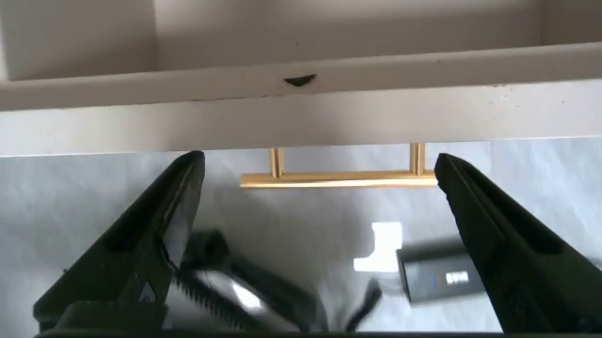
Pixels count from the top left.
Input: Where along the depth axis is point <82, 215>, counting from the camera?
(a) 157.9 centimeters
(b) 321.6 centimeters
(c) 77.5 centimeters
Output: c
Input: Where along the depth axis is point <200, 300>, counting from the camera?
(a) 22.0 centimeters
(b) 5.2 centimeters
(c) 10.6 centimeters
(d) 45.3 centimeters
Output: d
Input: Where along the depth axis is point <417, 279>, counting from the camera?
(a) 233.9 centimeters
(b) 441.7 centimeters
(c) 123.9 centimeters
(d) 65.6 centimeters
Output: d
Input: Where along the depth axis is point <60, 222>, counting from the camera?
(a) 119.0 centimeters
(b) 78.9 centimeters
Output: b
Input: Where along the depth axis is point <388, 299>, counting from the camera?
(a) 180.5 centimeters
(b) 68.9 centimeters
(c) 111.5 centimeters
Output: b
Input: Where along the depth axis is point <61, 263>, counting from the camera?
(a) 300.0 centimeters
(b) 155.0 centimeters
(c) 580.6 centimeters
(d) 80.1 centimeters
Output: d
